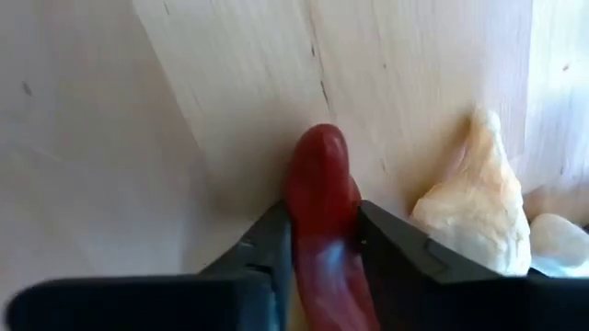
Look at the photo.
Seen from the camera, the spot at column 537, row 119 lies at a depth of 14.2 centimeters.
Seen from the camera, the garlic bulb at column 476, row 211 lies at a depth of 11.4 centimeters.
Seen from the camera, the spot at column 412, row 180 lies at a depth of 13.0 centimeters.
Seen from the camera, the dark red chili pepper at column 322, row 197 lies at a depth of 9.3 centimeters.
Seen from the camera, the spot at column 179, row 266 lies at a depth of 10.9 centimeters.
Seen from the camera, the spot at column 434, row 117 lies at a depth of 12.2 centimeters.
